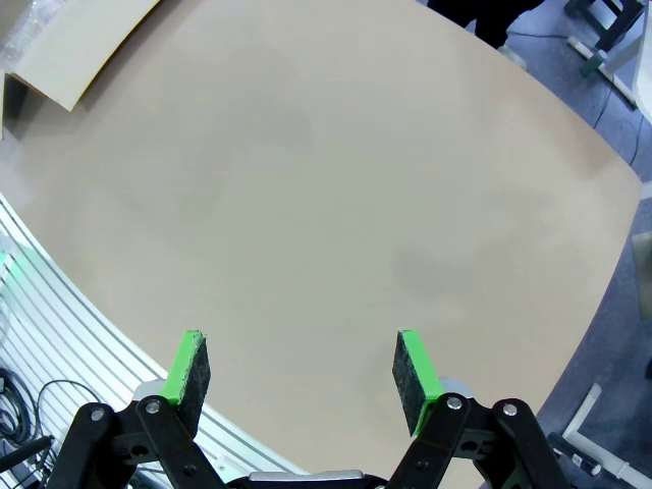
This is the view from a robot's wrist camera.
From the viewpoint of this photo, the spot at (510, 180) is 0.411 m away.
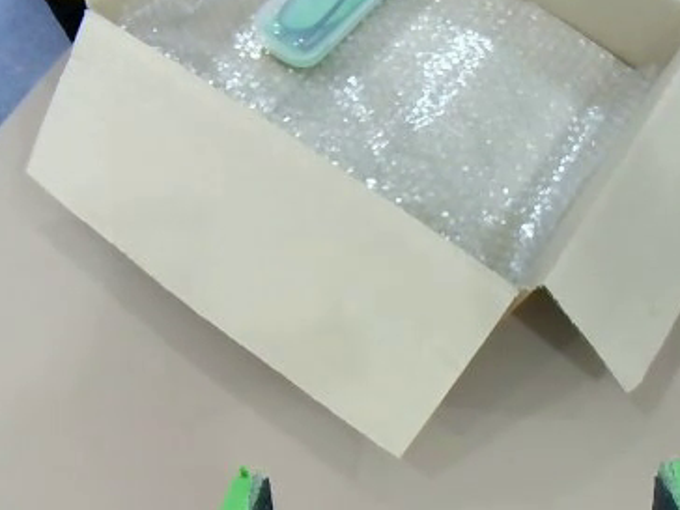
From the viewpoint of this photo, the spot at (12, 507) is 0.431 m away.
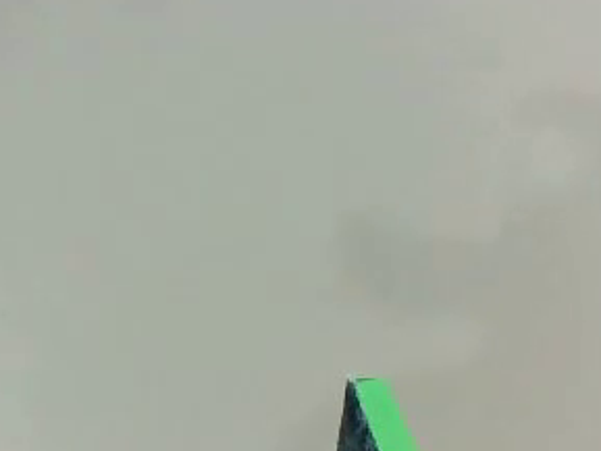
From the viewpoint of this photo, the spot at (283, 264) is 0.408 m away.
